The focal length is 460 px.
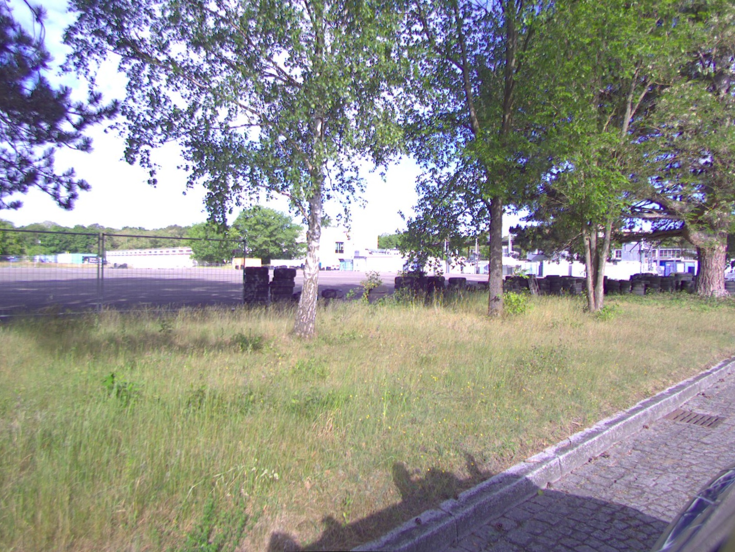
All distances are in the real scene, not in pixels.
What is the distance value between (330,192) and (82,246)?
233 inches

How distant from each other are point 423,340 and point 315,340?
1.72 meters

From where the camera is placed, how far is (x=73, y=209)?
27.7 feet

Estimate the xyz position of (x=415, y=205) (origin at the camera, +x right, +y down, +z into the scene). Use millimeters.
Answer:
(1467, -2058, 13966)

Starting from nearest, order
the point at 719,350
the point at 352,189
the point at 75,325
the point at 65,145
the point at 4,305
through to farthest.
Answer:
the point at 65,145 → the point at 75,325 → the point at 719,350 → the point at 352,189 → the point at 4,305

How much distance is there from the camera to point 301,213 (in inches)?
342

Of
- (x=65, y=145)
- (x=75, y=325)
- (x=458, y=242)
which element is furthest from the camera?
(x=458, y=242)

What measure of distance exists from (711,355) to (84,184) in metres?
11.2

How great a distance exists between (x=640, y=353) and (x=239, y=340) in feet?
19.6

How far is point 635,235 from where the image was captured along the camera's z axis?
22.7m

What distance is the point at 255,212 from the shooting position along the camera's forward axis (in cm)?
840

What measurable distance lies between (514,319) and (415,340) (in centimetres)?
363

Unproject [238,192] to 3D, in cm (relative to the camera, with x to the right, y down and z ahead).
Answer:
(-257, -160, 892)

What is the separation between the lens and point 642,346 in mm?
7590

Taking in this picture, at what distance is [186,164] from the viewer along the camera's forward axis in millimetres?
7783

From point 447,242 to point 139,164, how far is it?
844 cm

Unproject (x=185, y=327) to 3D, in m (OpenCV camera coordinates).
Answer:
(-2.98, 0.82, 7.33)

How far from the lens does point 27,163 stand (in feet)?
24.0

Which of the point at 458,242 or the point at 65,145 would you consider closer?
the point at 65,145

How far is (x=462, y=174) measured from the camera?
11524mm

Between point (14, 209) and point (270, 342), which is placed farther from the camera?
point (14, 209)

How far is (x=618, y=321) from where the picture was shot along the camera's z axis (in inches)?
410

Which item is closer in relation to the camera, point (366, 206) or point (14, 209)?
point (14, 209)
